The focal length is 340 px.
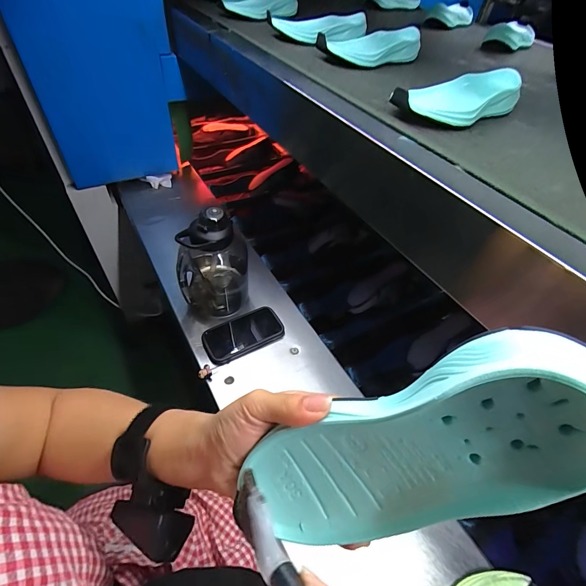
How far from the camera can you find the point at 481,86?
0.439 m

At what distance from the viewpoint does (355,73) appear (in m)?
0.529

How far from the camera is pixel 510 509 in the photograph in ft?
0.510

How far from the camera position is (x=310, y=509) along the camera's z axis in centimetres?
21.6

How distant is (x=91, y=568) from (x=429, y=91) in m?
0.587

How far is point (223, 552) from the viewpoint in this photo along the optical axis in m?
0.444

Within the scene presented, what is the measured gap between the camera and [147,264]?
1.193m

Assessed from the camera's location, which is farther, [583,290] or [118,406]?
[583,290]

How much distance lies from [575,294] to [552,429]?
300 millimetres

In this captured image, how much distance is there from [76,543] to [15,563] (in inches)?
2.58

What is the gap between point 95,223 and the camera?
3.601 ft

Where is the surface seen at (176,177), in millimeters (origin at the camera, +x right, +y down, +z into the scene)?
(-385, -382, 1115)

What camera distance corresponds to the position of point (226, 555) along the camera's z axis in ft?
1.442

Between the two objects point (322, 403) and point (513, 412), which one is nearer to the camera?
point (513, 412)

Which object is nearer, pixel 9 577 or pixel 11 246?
pixel 9 577

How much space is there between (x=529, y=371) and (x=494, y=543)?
2.178 feet

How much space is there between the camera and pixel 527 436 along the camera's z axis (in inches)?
6.15

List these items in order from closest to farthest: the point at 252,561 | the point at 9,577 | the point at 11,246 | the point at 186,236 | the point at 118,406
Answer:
1. the point at 9,577
2. the point at 118,406
3. the point at 252,561
4. the point at 186,236
5. the point at 11,246

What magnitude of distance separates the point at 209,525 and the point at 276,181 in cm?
95.5

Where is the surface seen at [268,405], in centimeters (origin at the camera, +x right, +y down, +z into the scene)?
(-1.5, 6.9, 20.9)

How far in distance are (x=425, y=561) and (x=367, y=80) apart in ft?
2.312

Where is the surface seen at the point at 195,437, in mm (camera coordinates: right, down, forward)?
(-68, 101, 237)

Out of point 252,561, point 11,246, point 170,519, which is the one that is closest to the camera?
point 170,519
